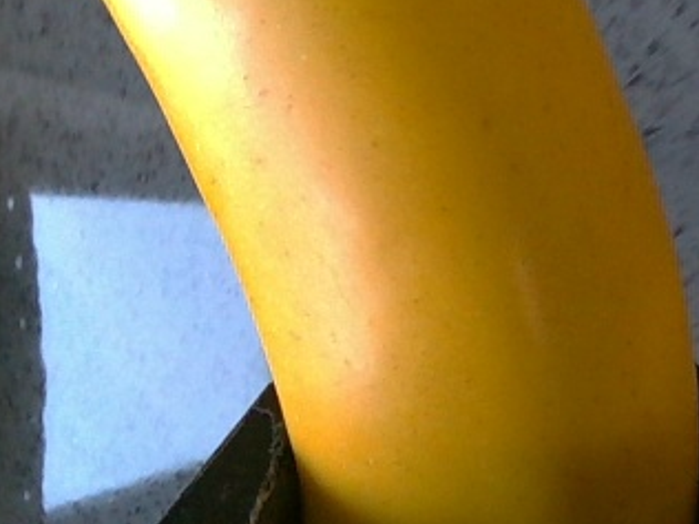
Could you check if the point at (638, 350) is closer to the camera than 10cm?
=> Yes.
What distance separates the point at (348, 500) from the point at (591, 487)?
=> Around 2.1cm.
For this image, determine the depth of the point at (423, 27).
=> It's roughly 6.7cm from the lens.
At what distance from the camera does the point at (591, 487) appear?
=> 7.3cm, roughly.
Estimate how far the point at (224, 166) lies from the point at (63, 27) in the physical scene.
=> Roughly 22.9cm in a straight line.
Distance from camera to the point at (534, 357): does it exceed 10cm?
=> No.
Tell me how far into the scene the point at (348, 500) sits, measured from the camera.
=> Around 7.9cm.
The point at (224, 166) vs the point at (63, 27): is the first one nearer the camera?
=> Yes.
